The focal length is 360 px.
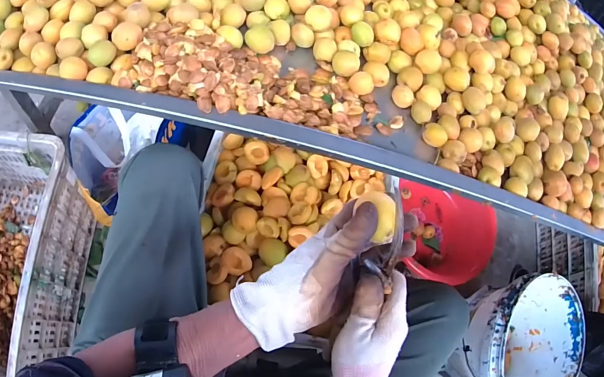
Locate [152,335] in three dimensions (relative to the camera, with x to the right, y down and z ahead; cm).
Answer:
(-11.7, 12.1, 25.3)

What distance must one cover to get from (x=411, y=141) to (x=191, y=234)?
14.63 inches

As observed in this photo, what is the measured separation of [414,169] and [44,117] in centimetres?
85.0

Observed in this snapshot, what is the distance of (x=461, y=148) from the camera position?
0.533 m

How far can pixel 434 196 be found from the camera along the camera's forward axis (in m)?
1.005

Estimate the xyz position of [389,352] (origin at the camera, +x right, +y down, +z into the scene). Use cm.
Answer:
(8.0, 13.8, 27.6)

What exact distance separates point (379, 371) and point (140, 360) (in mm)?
198

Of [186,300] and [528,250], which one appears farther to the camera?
[528,250]

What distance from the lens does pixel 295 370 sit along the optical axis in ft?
1.600

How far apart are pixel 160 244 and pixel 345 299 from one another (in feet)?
0.716

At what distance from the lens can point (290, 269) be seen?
0.284m

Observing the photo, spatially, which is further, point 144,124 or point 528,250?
point 528,250

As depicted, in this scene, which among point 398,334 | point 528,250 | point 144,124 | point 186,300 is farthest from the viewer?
point 528,250

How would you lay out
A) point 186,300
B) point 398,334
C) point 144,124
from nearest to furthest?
point 398,334 < point 186,300 < point 144,124

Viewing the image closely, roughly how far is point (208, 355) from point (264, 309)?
6.3cm

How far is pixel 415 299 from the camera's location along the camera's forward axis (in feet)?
1.488

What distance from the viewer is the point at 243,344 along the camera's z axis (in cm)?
27.5

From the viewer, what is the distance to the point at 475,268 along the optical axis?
0.789m

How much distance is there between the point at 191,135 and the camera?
2.643 ft

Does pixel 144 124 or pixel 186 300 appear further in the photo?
pixel 144 124

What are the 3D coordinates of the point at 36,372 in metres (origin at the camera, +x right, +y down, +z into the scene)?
(-0.188, 0.139, 0.181)

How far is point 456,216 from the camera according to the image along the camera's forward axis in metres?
0.980

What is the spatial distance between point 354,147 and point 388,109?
0.549 ft
